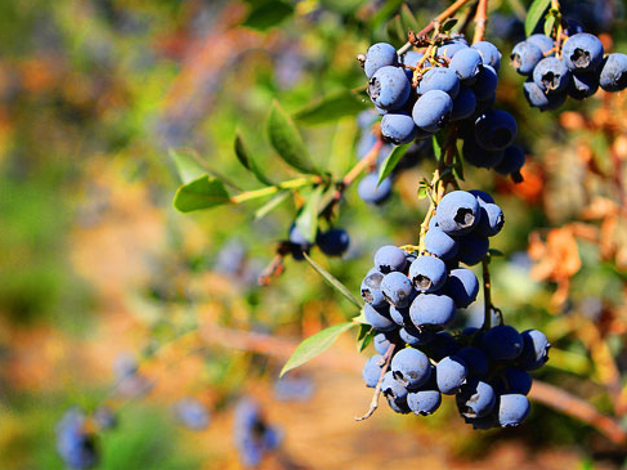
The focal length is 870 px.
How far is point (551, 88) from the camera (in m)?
0.309
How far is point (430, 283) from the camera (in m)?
0.278
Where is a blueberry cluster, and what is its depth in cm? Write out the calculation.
Position in the image: (433, 309)
Endpoints: (438, 204), (466, 420)
Span in the image = √((466 - 438)² + (420 - 204)²) = 218 px
Physical span ≈ 7.3 cm
Depth = focal length · physical span / span in the image = 870 · 7.3 / 218 = 29.1 cm
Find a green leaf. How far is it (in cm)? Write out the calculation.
Position in the image: (314, 345)
Endpoints: (280, 372), (350, 322)
Span in the image = √((350 - 280)² + (372 - 322)²) = 86 px
Physical span ≈ 3.1 cm
Depth = focal length · physical span / span in the image = 870 · 3.1 / 86 = 31.4 cm
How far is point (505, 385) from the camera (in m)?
0.311
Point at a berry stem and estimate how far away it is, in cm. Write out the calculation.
Position in the image: (379, 384)
Endpoints: (366, 419), (393, 344)
Span in the image = √((393 - 366)² + (419 - 344)²) = 80 px
Physical span ≈ 2.6 cm
Depth = focal length · physical span / span in the image = 870 · 2.6 / 80 = 28.3 cm
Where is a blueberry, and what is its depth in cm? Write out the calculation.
Position in the image: (431, 312)
Endpoints: (411, 314), (455, 309)
Span in the image = √((455 - 411)² + (314 - 309)²) = 44 px
Physical span ≈ 1.4 cm
Depth = focal length · physical span / span in the image = 870 · 1.4 / 44 = 27.7 cm
